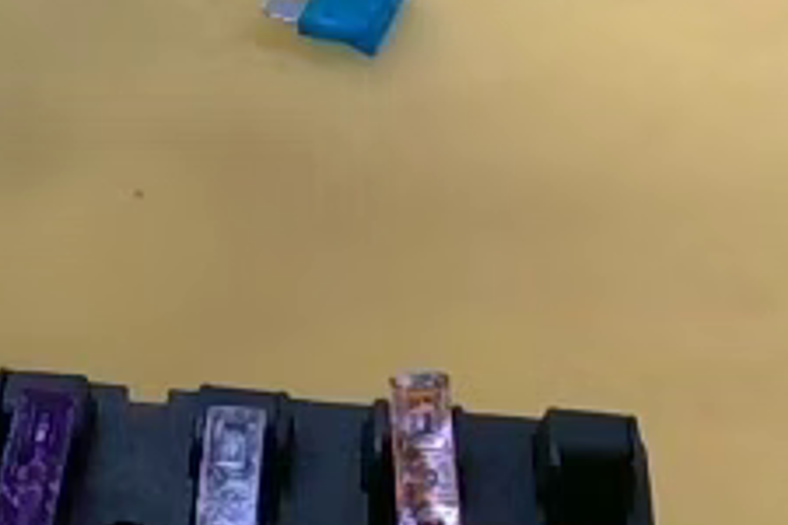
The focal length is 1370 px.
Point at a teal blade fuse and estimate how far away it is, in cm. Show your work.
Pixel: (355, 1)
Edges: (264, 10), (397, 10)
Apparent size = 397 − 264 = 133 px
Actual size ≈ 1.9 cm
Distance = focal length × actual size / apparent size = 1370 × 1.9 / 133 = 19.6 cm
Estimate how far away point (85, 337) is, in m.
0.156
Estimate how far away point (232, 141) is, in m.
0.178
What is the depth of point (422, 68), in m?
0.190
